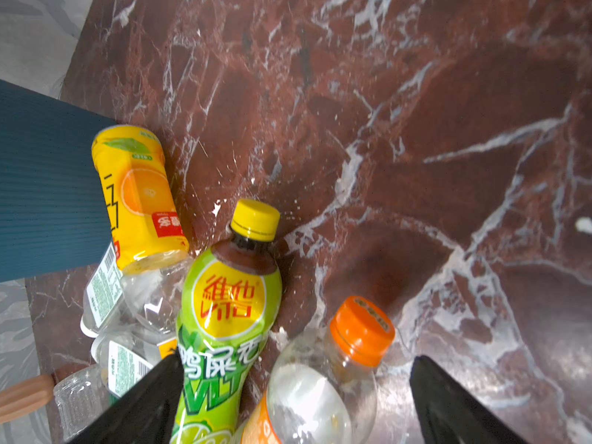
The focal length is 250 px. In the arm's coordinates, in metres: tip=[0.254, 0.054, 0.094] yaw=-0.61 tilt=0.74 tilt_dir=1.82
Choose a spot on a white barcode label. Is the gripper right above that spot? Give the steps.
White barcode label: at (128, 367)
Going straight down, the gripper lands at: (337, 327)
Error right in the image ≈ -0.236 m
Error up in the image ≈ -0.092 m
Image right, in the arm's axes = (cos(yaw), sin(yaw)) = (cos(-0.61), sin(-0.61)) = (0.820, -0.573)
Image up, in the arm's axes = (-sin(yaw), cos(yaw)) = (0.573, 0.820)
Move = error right * image right + error up * image up = -0.236 * (0.820, -0.573) + (-0.092) * (0.573, 0.820) = (-0.246, 0.060) m
Target = tip + move = (0.254, 0.054) + (-0.246, 0.060) = (0.008, 0.114) m
Length of the move = sqrt((-0.246)^2 + 0.060^2) = 0.253 m
Lined up (within 0.02 m)? 0.253 >= 0.02, so no
